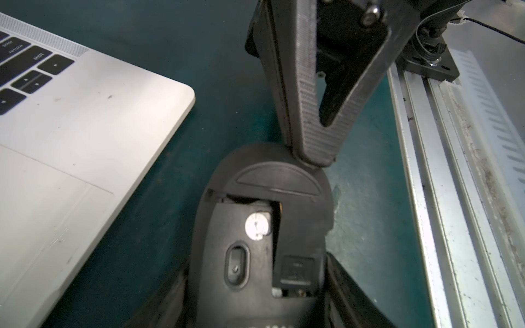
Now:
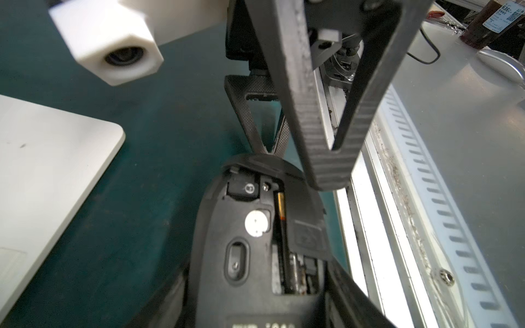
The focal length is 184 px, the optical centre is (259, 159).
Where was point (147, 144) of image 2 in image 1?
[214, 110]
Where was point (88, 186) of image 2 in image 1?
[163, 142]
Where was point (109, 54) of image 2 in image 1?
moved
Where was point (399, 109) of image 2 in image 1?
[495, 106]
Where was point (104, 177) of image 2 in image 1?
[175, 136]
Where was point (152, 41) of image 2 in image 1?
moved
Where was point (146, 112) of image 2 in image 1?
[212, 79]
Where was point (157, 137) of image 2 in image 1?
[223, 104]
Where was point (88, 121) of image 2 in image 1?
[163, 81]
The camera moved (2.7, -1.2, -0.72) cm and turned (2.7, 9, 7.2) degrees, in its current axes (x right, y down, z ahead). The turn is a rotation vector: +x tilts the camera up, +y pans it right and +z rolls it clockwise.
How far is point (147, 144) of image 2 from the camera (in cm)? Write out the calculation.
In image 1: (214, 110)
Lens distortion: small
Corrected for the turn = (214, 110) rotated by (-2.7, -9, -7.2) degrees = (177, 125)
Shift in x = 177 - 147 = 30 px
Pixels from centre = 177 - 259 = -82 px
Depth = (focal length * move right - pixels from centre * move ahead) / shift = (184 * 2.7 - (-82) * (-0.72)) / 30 = (496.8 - 59.04) / 30 = 437.76 / 30 = 14.6 cm
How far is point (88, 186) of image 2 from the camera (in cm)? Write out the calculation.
In image 1: (163, 142)
Lens distortion: small
Corrected for the turn = (163, 142) rotated by (-2.7, -9, -7.2) degrees = (122, 165)
Shift in x = 122 - 88 = 34 px
Pixels from centre = 122 - 259 = -137 px
Depth = (focal length * move right - pixels from centre * move ahead) / shift = (184 * 2.7 - (-137) * (-0.72)) / 34 = (496.8 - 98.64) / 34 = 398.16 / 34 = 11.7 cm
